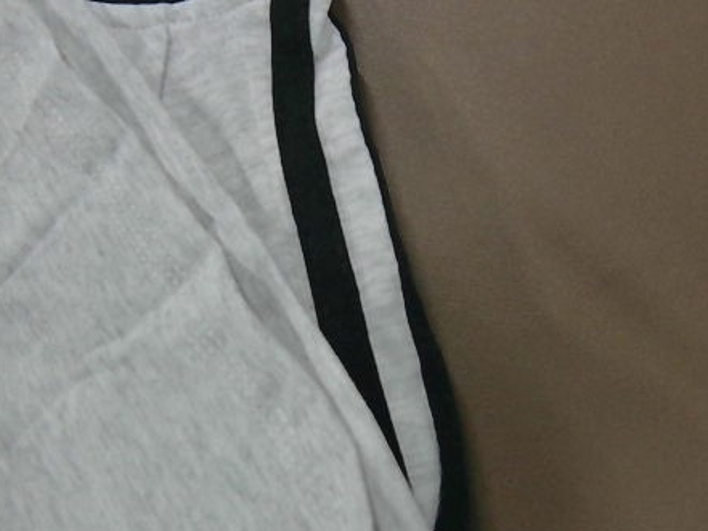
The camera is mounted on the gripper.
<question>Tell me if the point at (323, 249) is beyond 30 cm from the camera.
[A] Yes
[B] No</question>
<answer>B</answer>
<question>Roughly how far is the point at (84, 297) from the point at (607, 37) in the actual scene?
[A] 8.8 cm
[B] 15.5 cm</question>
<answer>B</answer>
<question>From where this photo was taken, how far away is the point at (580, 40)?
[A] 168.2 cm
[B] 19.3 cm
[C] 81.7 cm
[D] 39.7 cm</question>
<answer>B</answer>
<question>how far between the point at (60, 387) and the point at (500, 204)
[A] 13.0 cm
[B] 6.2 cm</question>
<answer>A</answer>
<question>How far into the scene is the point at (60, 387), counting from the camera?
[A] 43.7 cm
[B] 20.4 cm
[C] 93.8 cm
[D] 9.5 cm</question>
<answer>B</answer>
